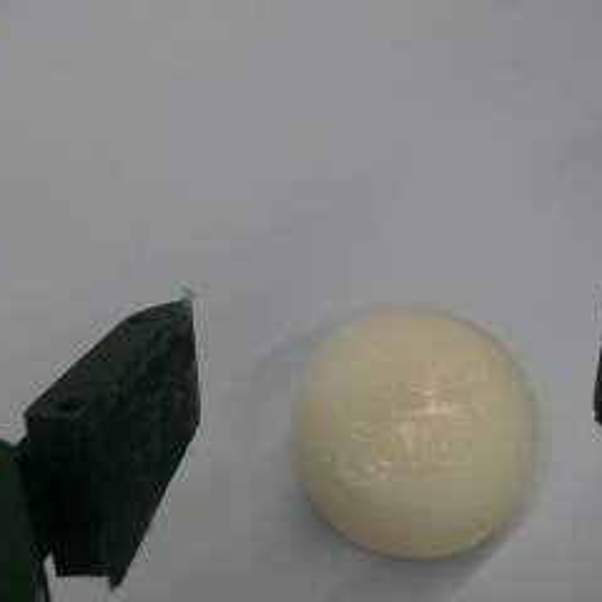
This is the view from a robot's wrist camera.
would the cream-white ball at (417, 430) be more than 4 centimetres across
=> yes
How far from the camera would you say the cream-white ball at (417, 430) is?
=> approximately 5.3 inches
